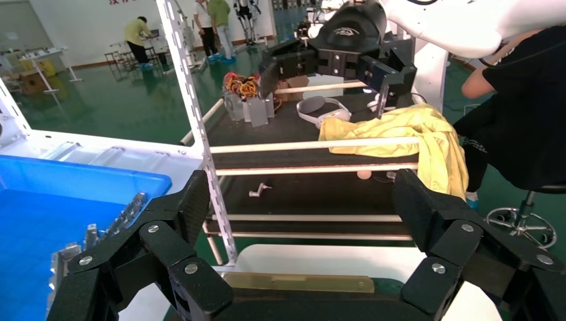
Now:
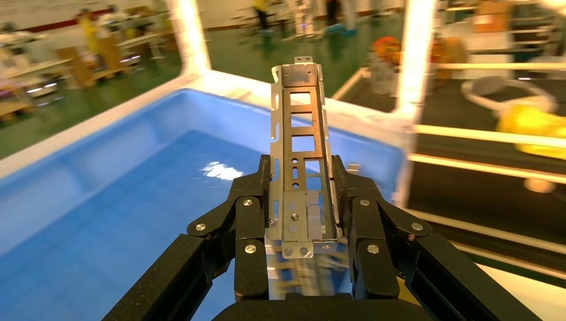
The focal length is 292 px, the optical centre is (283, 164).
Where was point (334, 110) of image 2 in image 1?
[151, 149]
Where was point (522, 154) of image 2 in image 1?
[333, 155]
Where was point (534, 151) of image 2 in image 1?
[337, 151]
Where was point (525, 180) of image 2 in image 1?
[356, 172]
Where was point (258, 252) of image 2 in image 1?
on the gripper
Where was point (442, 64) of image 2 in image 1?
[283, 89]
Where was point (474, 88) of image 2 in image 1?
[304, 107]
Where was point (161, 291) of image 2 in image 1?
on the gripper
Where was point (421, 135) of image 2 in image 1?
[263, 152]
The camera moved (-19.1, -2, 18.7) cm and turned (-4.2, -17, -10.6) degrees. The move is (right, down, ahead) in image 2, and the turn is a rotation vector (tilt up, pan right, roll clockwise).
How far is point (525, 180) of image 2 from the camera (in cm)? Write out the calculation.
In image 1: (356, 172)
Lens distortion: small
Corrected for the turn = (356, 172) rotated by (4.2, 17, 10.6) degrees = (457, 174)
Disparity in x = 457 - 525 = -68 px
Pixels from centre = 457 - 283 = 174 px
Depth = (focal length · move right - pixels from centre · move ahead) / disparity = (292 · (-19.1) - 174 · 18.7) / (-68) = (-5577.2 - 3253.8) / (-68) = -8831 / (-68) = 129.9 cm
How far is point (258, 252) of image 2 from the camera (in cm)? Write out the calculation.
In image 1: it moves with the camera, so can't triangulate
Estimated depth ≈ 9.2 cm
